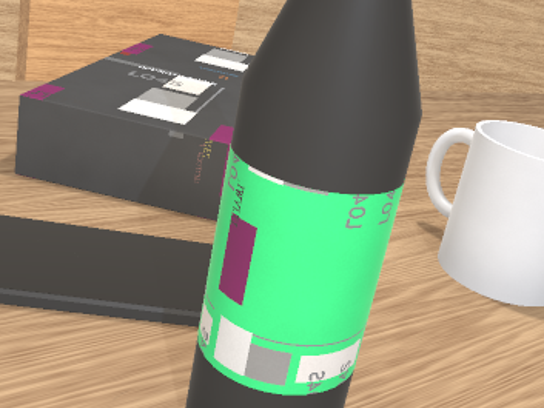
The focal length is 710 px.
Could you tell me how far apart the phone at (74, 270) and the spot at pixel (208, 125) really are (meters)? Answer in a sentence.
It's about 0.139 m.
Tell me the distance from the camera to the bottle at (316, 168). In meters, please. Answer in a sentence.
The depth is 0.210 m.
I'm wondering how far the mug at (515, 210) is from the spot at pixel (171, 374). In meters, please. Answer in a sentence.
It comes to 0.214 m.
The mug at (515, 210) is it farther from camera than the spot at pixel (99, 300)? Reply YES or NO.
YES
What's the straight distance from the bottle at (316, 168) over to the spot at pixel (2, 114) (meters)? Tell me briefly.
About 0.410 m.
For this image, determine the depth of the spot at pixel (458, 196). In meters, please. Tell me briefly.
About 0.435 m.
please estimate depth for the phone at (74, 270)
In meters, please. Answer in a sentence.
The depth is 0.354 m.
